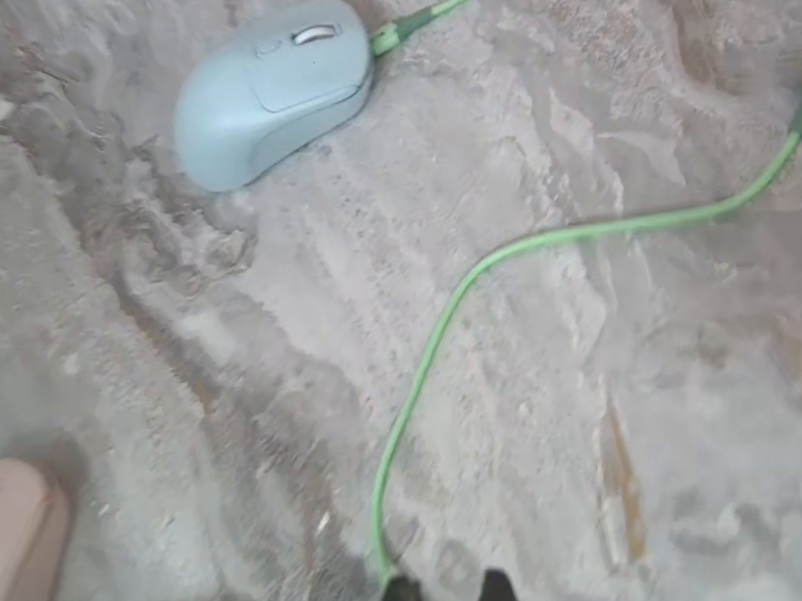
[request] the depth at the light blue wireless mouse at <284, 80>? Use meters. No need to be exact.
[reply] 0.28 m, roughly.
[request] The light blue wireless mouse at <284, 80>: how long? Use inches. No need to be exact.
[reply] 4 in, roughly.
